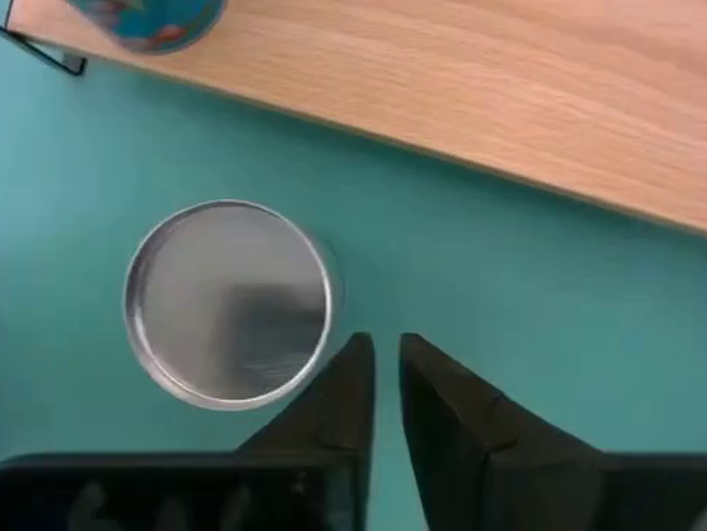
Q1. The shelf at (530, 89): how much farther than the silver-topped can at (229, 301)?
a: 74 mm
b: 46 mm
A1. b

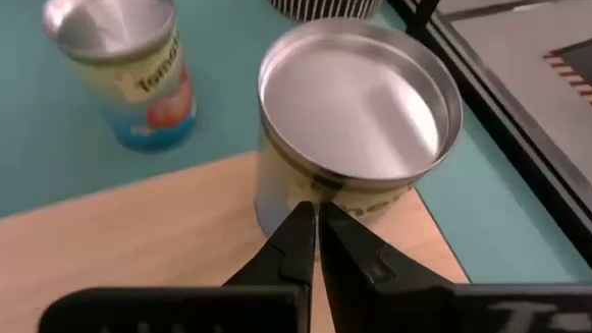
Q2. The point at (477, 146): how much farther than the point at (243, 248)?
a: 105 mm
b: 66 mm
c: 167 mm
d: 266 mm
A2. a

